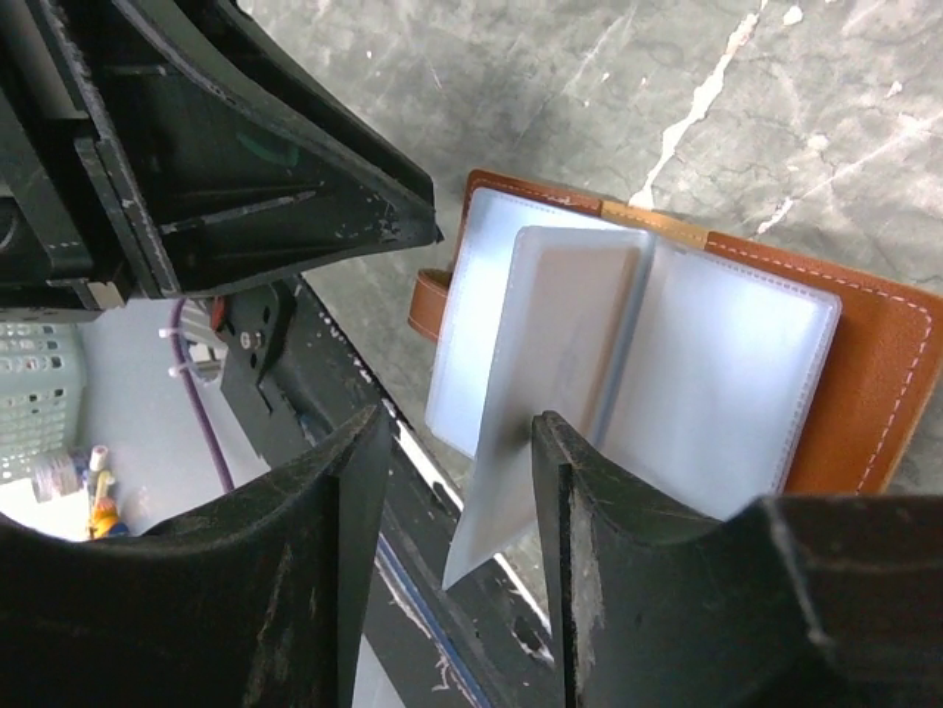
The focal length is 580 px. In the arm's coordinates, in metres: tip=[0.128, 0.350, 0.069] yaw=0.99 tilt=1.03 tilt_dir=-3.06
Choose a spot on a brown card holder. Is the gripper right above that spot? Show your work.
Brown card holder: at (886, 354)
Spot straight below the gripper: (598, 384)
Error right in the picture ≈ 0.080 m
Error up in the picture ≈ 0.020 m
Picture right, in the arm's axes = (cos(yaw), sin(yaw)) = (cos(0.99), sin(0.99)) = (0.549, 0.836)
Picture up, in the arm's axes = (-sin(yaw), cos(yaw)) = (-0.836, 0.549)
Move = error right × picture right + error up × picture up = 0.080 × (0.549, 0.836) + 0.020 × (-0.836, 0.549) = (0.027, 0.078) m
Target = tip + move = (0.128, 0.350) + (0.027, 0.078) = (0.155, 0.428) m
Distance to move = √(0.027² + 0.078²) = 0.083 m
Lined up (within 0.02 m)? 0.083 ≥ 0.02, so no
